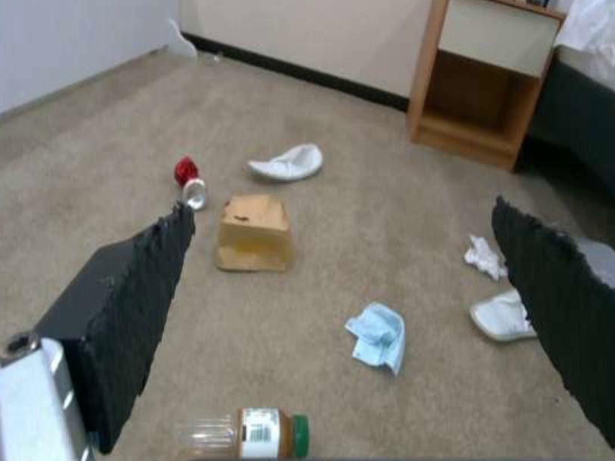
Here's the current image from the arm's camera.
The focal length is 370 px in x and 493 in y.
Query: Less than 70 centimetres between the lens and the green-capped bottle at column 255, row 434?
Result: Yes.
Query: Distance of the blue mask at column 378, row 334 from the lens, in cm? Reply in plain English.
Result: About 65.8 centimetres.
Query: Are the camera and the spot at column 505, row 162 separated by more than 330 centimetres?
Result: No.
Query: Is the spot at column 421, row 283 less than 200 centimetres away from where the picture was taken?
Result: Yes.
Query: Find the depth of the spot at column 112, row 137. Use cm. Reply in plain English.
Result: It's about 101.6 centimetres away.
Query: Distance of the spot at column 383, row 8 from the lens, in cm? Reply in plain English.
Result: 155.3 centimetres, roughly.
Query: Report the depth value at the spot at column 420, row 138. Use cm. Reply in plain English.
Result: Depth: 142.4 centimetres.
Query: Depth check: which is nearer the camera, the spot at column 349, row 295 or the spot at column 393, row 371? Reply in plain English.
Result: Should be the spot at column 393, row 371.
